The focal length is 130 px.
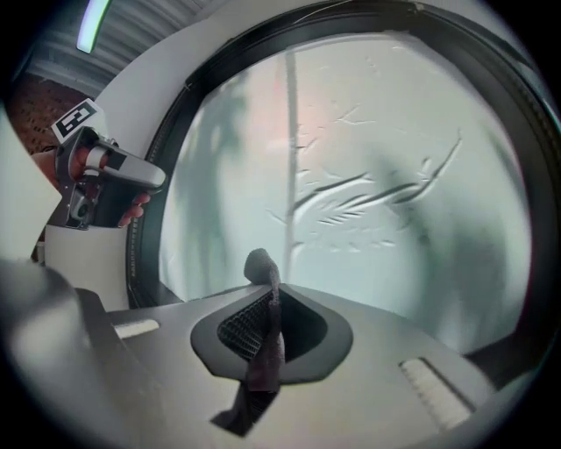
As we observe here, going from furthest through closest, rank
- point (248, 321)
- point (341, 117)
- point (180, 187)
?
point (180, 187)
point (341, 117)
point (248, 321)

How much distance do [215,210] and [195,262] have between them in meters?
0.11

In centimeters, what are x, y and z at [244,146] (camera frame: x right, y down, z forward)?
(-6.1, -13.0, 20.8)

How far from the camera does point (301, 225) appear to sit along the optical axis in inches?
5.70

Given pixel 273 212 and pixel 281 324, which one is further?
pixel 273 212

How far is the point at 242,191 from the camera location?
0.19 meters

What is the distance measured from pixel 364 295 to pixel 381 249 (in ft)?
0.16

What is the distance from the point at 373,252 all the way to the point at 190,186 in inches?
13.86

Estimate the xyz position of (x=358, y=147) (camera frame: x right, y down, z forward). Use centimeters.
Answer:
(9.1, -8.5, 12.9)

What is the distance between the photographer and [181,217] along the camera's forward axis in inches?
10.47

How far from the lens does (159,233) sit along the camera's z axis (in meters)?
0.31

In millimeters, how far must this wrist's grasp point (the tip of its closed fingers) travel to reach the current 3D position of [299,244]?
54

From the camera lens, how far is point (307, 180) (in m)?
0.15

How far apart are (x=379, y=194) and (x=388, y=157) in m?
0.05

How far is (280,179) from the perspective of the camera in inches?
6.53

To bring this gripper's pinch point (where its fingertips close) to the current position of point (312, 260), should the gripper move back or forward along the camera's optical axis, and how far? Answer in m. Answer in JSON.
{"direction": "forward", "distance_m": 0.028}

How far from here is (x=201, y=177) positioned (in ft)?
0.82

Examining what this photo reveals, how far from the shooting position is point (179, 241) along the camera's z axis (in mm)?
256

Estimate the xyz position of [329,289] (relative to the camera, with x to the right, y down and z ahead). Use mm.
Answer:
(51, 71, 122)

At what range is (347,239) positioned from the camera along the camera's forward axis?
0.402 feet

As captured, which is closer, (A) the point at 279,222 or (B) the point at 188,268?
(A) the point at 279,222

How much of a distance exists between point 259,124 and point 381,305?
306 millimetres

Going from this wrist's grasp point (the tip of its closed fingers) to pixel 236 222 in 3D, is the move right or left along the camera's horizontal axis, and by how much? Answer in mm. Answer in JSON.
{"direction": "left", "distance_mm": 55}

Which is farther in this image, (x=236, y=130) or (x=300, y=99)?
(x=236, y=130)

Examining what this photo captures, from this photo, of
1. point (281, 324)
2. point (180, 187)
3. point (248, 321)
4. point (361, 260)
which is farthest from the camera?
point (180, 187)

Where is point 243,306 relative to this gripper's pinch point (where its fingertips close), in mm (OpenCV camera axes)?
(-14, -3, -38)

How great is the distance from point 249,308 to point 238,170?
0.636 feet
